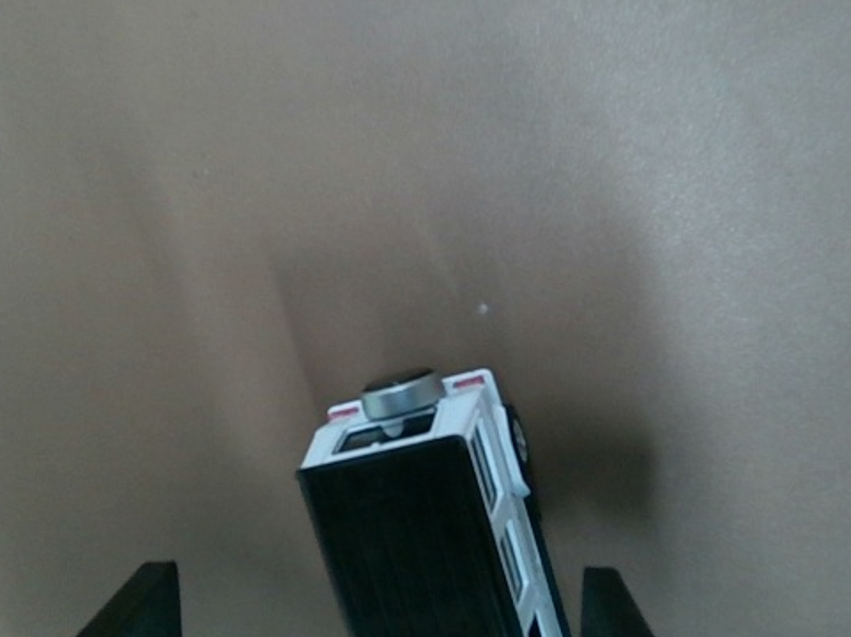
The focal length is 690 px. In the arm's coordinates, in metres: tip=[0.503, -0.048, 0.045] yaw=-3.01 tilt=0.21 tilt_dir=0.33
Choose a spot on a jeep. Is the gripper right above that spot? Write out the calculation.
Jeep: at (436, 591)
Where the gripper would land: (387, 584)
Offset right in the picture ≈ 0.014 m
Offset up in the picture ≈ 0.007 m
Picture right, in the arm's axes = (cos(yaw), sin(yaw)) = (cos(-3.01), sin(-3.01)) = (-0.991, -0.131)
Picture up, in the arm's axes = (-sin(yaw), cos(yaw)) = (0.131, -0.991)
Move = offset right · picture right + offset up · picture up = 0.014 · (-0.991, -0.131) + 0.007 · (0.131, -0.991) = (-0.013, -0.009) m
Goal = tip + move = (0.503, -0.048) + (-0.013, -0.009) = (0.490, -0.057) m
Length of the move = √((-0.013)² + (-0.009)²) = 0.016 m
Lined up (within 0.02 m)? 0.016 < 0.02, so yes
